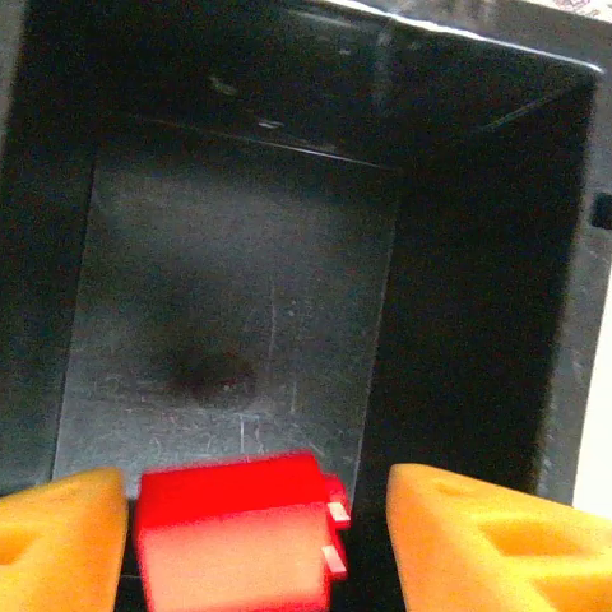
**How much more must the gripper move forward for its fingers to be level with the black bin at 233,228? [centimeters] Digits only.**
8

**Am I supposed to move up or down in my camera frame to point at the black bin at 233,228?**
up

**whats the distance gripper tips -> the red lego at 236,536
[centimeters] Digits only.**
1

